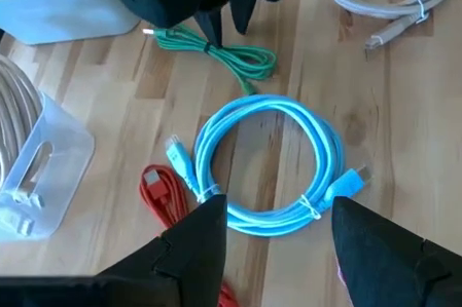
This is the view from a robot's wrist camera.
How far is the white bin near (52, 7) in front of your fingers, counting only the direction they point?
Roughly 12 in.
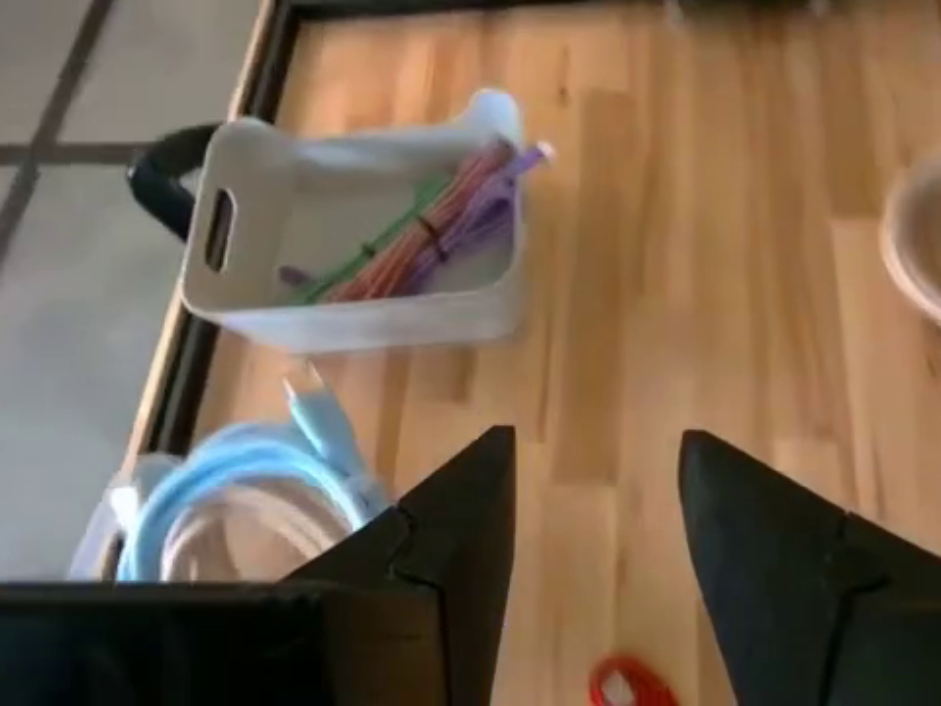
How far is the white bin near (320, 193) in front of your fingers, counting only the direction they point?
Roughly 14 in.
